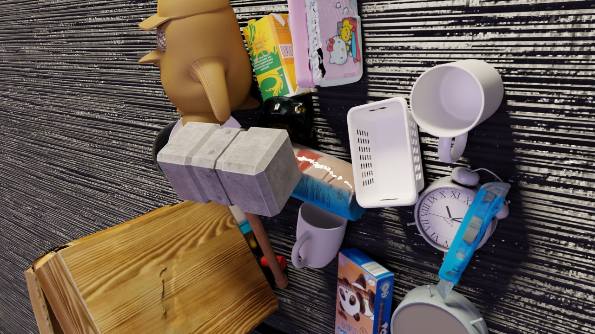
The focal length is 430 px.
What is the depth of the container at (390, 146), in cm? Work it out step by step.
Opposite edges: (381, 100), (393, 206)
Actual size ≈ 13.5 cm
Size in pixels = √((393 − 381)² + (206 − 100)²) = 107 px
Distance from the camera = focal length × actual size ÷ size in pixels = 430 × 13.5 ÷ 107 = 54.3 cm
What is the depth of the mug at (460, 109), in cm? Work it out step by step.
Opposite edges: (500, 75), (438, 155)
Actual size ≈ 11.0 cm
Size in pixels = √((500 − 438)² + (155 − 75)²) = 101 px
Distance from the camera = focal length × actual size ÷ size in pixels = 430 × 11.0 ÷ 101 = 46.8 cm
